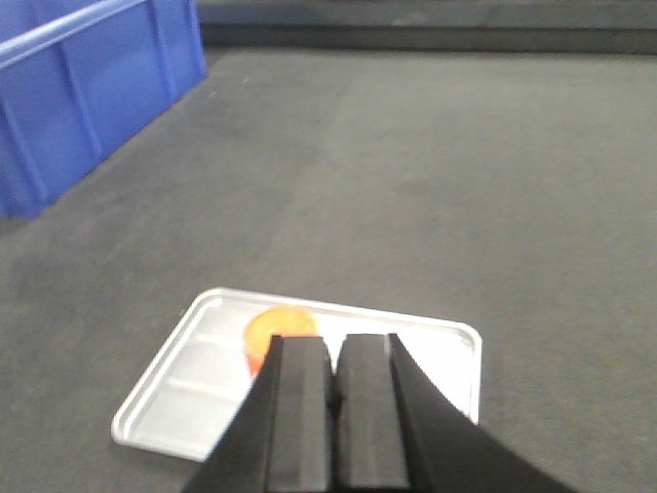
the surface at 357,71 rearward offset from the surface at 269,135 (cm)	16.2
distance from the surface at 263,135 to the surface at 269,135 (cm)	0.9
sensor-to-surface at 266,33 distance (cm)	97.0
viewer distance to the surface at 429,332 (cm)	39.1
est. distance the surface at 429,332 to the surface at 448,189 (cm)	20.9
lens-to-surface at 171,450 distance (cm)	32.8
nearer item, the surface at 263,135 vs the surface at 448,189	surface at 448,189
